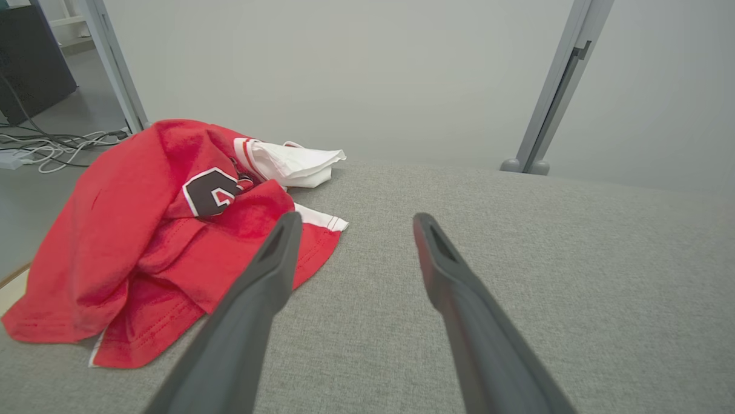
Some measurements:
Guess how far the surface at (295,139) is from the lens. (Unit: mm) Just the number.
750

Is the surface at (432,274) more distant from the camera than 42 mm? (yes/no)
yes

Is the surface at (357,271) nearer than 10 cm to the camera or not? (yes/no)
no

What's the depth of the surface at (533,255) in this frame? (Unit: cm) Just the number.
28.3

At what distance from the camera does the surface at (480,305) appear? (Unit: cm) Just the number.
6.8

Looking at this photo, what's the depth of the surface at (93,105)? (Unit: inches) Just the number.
57.1

